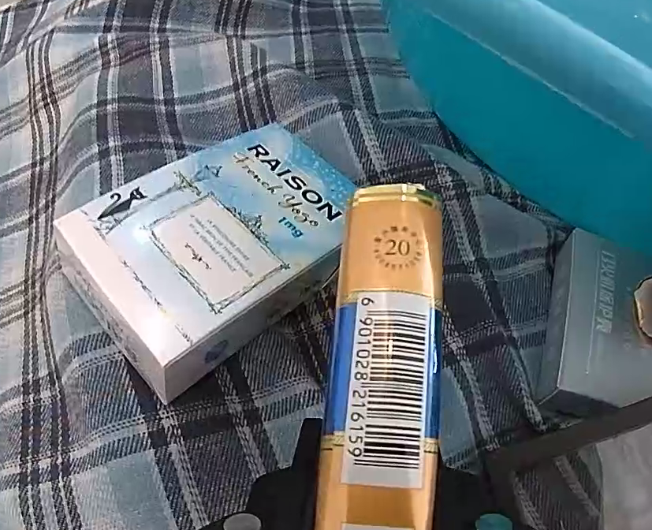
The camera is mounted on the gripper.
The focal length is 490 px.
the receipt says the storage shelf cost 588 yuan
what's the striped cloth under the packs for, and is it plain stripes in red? it isn't red stripes, it's a plaid cloth in greyish blue, black and white, and i can't tell what it's for.
Distance of the basin at (643, 91) relative to the gold pack at (379, 407)? 8.1 centimetres
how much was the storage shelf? 588 yuan
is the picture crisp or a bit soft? a bit soft
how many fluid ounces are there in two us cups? two us cups is 16 fluid ounces.
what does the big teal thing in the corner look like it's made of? plastic, by the look of it
